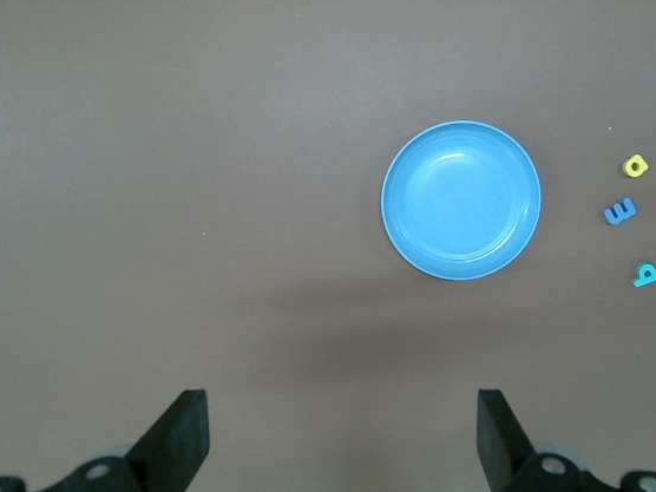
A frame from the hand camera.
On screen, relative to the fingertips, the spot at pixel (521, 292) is higher.
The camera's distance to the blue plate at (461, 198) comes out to 580 mm.
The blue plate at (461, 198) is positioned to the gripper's right.
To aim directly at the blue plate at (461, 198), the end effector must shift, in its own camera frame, up.
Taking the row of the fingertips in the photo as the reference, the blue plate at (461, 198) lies above it.
